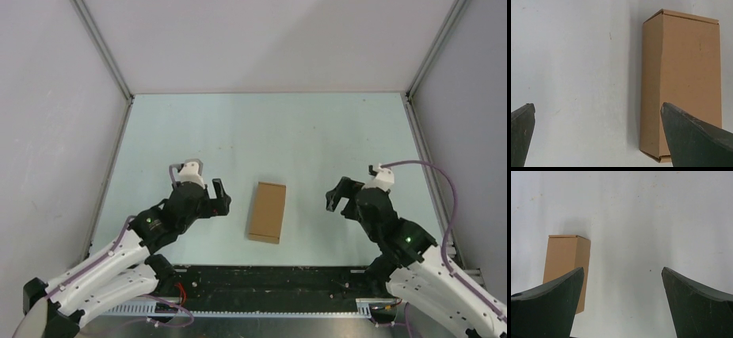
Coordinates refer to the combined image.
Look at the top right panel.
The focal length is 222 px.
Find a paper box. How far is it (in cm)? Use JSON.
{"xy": [681, 84], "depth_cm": 26.5}
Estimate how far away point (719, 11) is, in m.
0.36
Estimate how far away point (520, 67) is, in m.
0.26
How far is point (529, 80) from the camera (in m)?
0.27
